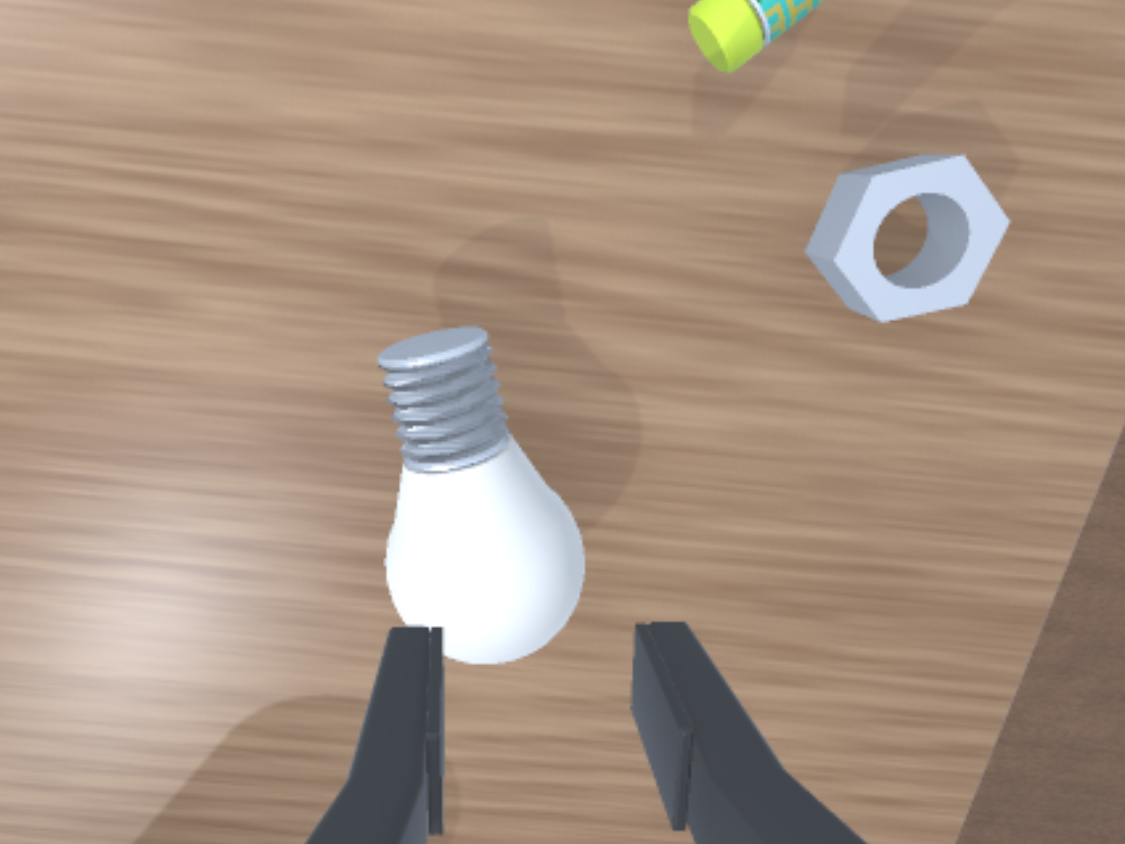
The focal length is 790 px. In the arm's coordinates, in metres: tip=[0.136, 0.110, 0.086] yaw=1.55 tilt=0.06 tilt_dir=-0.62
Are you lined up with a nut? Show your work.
Nut: pixel (943, 250)
Going straight down, the gripper lands at: (515, 458)
Offset right in the picture ≈ 0.097 m
Offset up in the picture ≈ 0.043 m
Picture right, in the arm's axes = (cos(yaw), sin(yaw)) = (cos(1.55), sin(1.55)) = (0.021, 1.000)
Picture up, in the arm's axes = (-sin(yaw), cos(yaw)) = (-1.000, 0.021)
Move = offset right × picture right + offset up × picture up = 0.097 × (0.021, 1.000) + 0.043 × (-1.000, 0.021) = (-0.041, 0.098) m
New position = tip + move = (0.136, 0.110) + (-0.041, 0.098) = (0.095, 0.208) m
Distance to move = √((-0.041)² + 0.098²) = 0.106 m
Lined up (within 0.02 m)? 0.106 ≥ 0.02, so no
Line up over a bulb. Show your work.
Bulb: pixel (472, 509)
Going straight down, the gripper lands at: (515, 458)
Offset right in the picture ≈ -0.010 m
Offset up in the picture ≈ -0.007 m
Picture right, in the arm's axes = (cos(yaw), sin(yaw)) = (cos(1.55), sin(1.55)) = (0.021, 1.000)
Picture up, in the arm's axes = (-sin(yaw), cos(yaw)) = (-1.000, 0.021)
Move = offset right × picture right + offset up × picture up = -0.010 × (0.021, 1.000) + (-0.007) × (-1.000, 0.021) = (0.007, -0.010) m
New position = tip + move = (0.136, 0.110) + (0.007, -0.010) = (0.143, 0.100) m
Distance to move = √(0.007² + (-0.010)²) = 0.012 m
Lined up before the move (within 0.02 m)? 0.012 < 0.02, so yes
